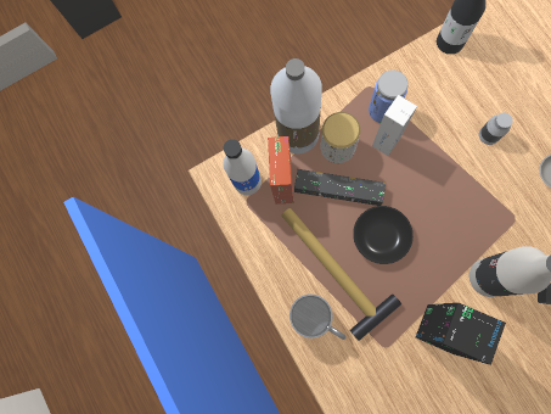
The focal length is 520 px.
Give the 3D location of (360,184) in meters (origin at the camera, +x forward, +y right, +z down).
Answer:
(1.046, 0.171, -0.046)

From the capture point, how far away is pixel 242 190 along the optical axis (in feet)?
3.45

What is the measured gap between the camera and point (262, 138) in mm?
1119

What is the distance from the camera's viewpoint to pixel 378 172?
3.564 feet

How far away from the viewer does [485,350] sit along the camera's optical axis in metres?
0.80

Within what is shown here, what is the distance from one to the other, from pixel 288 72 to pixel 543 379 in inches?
29.15

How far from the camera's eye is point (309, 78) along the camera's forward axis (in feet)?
2.77

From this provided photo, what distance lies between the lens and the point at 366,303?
3.314ft

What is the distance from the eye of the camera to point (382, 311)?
100.5 centimetres

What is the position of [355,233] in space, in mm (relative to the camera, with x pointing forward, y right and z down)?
(1042, 160, 52)

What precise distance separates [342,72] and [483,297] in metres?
1.34

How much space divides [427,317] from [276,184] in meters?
0.38

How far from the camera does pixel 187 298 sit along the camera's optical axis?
144.4 cm

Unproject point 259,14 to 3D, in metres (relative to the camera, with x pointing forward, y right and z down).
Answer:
(2.217, -0.068, -0.829)

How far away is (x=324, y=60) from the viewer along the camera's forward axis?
2.16 m
